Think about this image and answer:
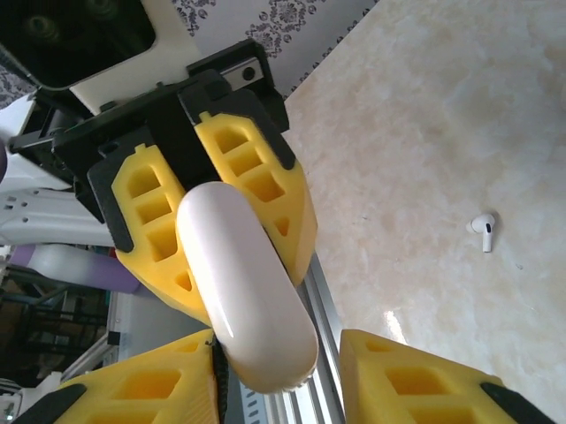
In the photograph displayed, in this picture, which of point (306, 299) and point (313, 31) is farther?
point (313, 31)

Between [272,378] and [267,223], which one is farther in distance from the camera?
[267,223]

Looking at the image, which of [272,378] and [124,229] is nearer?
[272,378]

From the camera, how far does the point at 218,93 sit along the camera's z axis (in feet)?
0.430

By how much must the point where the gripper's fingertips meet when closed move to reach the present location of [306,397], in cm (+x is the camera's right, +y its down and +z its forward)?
(2.4, 16.2, 28.1)

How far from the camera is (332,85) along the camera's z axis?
21.01 inches

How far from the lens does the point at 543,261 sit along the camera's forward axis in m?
0.264

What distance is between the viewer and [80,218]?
0.363 metres

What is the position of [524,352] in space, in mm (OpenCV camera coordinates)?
(178, 100, 253)

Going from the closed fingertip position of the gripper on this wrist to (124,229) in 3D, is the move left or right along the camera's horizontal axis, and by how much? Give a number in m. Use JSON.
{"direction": "left", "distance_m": 0.052}

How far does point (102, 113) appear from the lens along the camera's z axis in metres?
0.137

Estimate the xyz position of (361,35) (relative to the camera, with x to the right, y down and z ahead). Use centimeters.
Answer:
(11.8, -27.3, 52.4)

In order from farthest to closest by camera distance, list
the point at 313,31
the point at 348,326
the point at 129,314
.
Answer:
the point at 129,314 → the point at 313,31 → the point at 348,326

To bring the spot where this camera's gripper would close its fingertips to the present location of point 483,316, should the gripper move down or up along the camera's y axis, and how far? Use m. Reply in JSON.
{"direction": "down", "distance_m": 0.047}

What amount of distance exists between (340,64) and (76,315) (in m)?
3.258

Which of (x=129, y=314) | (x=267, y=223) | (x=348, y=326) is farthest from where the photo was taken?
(x=129, y=314)

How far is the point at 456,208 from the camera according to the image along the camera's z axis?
32.7cm

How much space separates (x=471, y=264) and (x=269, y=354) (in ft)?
0.915

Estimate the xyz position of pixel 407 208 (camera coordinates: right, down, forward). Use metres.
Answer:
(0.131, -0.008, 0.366)

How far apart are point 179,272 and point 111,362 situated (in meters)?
0.798

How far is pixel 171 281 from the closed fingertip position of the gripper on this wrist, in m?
0.039

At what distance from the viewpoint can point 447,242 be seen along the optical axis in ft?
1.056

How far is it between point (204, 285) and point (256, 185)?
0.041 metres

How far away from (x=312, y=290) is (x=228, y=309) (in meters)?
0.349

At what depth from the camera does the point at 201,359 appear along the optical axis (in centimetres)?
7.3

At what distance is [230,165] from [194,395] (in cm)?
7.4

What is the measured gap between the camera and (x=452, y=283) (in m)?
0.307
